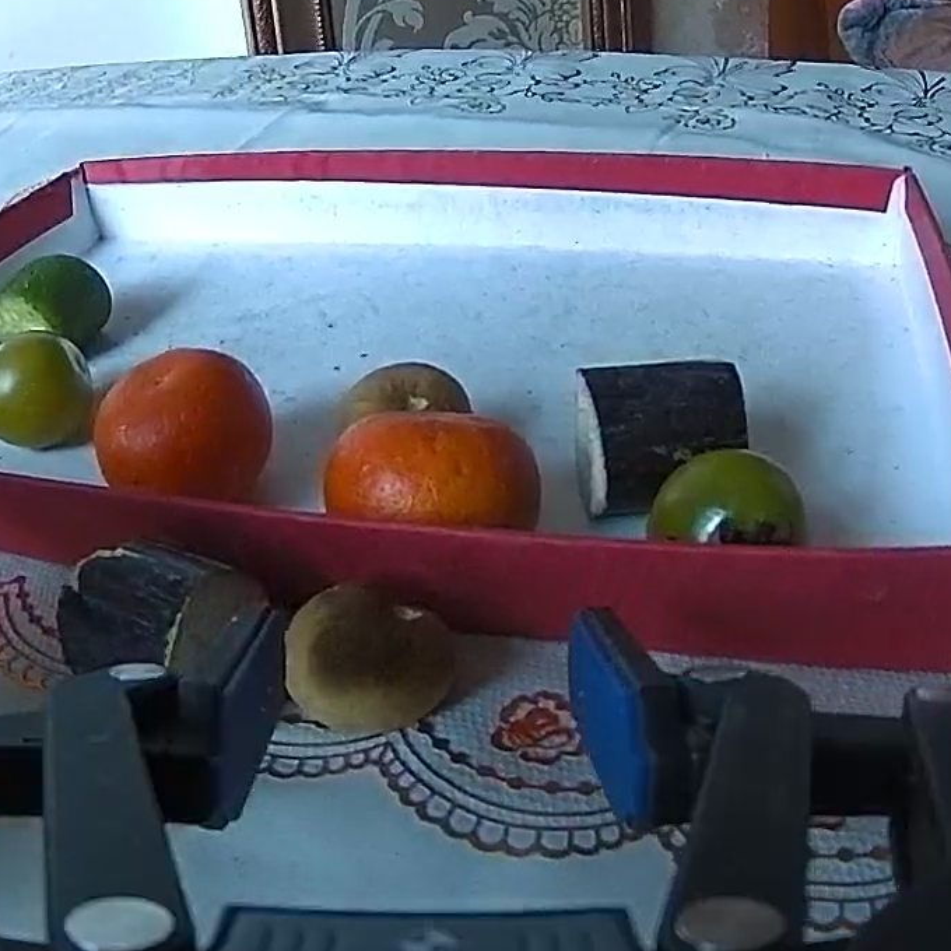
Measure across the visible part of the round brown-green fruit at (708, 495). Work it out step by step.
Actual size ~ 2.8 cm
Opposite edges: (658, 494), (802, 498)
Size in pixels = sqrt((802 - 658)**2 + (498 - 494)**2) = 144 px
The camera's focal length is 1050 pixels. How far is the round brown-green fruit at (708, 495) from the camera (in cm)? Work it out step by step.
Distance = focal length * actual size / size in pixels = 1050 * 2.8 / 144 = 20.4 cm
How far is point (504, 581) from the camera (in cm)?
19.4
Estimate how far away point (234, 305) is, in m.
0.354
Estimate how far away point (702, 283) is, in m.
0.326
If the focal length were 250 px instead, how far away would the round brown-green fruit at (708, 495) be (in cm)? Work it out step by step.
Distance = focal length * actual size / size in pixels = 250 * 2.8 / 144 = 4.9 cm
